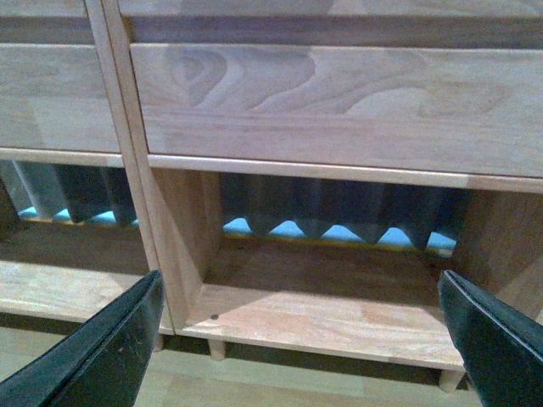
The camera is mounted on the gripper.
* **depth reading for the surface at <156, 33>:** 377 millimeters
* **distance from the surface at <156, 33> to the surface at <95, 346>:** 392 millimeters
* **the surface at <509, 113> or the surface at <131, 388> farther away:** The surface at <509, 113>
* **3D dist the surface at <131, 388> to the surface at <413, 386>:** 746 millimeters
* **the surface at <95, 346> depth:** 69 millimeters
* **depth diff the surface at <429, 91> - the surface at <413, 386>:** -325 millimeters
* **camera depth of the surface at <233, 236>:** 879 millimeters
